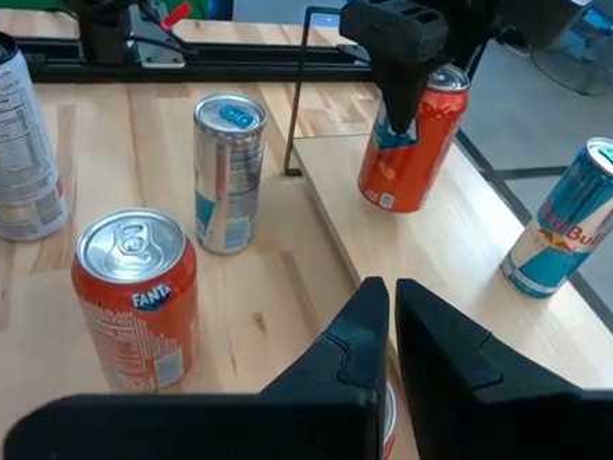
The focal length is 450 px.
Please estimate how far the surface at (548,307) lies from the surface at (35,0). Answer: Close to 145.4 centimeters.
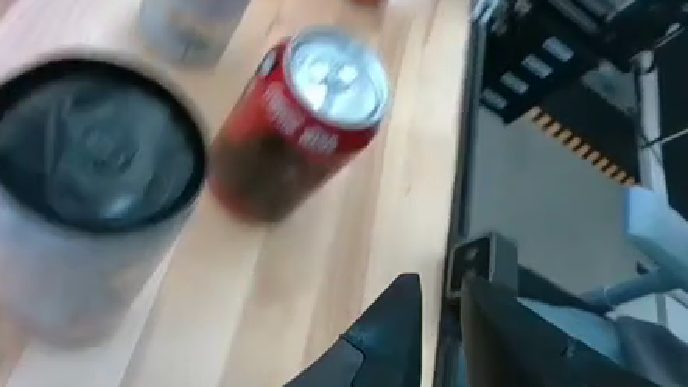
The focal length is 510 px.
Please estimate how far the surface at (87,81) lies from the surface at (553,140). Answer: Close to 183.6 centimeters.
